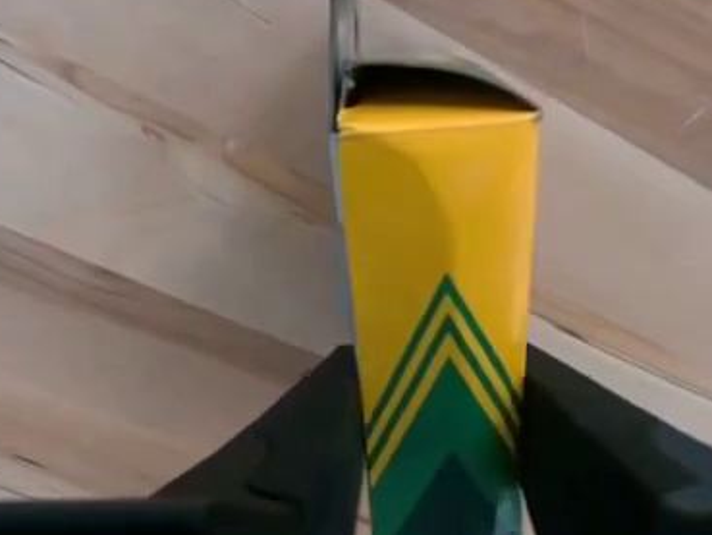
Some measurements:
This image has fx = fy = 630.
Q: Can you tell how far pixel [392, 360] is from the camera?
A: Approx. 8.3 cm
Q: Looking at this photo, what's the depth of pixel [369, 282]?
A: Approx. 8.0 cm
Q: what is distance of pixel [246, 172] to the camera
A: Approx. 15.3 cm
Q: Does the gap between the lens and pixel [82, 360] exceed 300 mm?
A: No
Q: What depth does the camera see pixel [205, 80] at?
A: Approx. 14.5 cm
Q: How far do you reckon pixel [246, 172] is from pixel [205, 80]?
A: Approx. 2.3 cm
